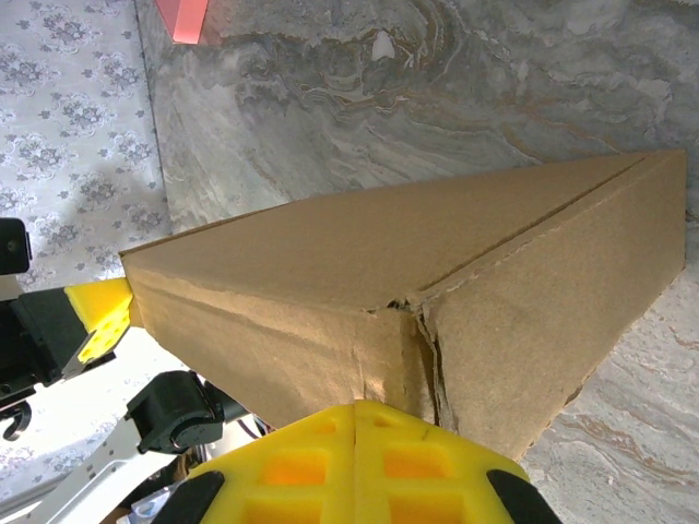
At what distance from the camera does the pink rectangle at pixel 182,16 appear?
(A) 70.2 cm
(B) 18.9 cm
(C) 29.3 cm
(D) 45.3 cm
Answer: (D)
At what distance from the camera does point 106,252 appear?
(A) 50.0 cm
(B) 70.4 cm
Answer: (B)
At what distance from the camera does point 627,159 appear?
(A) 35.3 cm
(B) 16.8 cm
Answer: (B)
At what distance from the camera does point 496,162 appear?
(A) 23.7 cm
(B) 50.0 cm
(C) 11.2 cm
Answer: (A)
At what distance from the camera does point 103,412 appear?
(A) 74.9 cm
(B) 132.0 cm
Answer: (A)
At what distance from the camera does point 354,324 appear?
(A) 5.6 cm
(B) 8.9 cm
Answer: (B)
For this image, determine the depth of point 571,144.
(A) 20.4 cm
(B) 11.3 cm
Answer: (A)
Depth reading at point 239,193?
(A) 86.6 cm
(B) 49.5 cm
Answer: (B)
